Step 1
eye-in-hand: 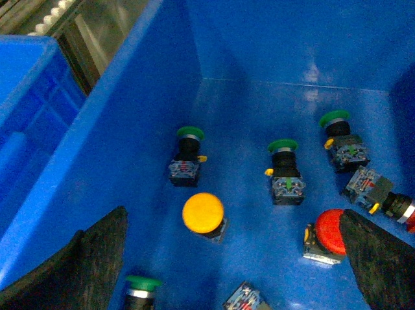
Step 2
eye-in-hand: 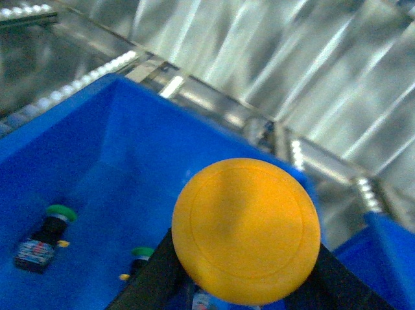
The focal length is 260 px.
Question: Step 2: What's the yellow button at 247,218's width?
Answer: ~4.0 centimeters

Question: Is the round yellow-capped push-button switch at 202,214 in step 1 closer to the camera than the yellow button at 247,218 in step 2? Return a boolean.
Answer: false

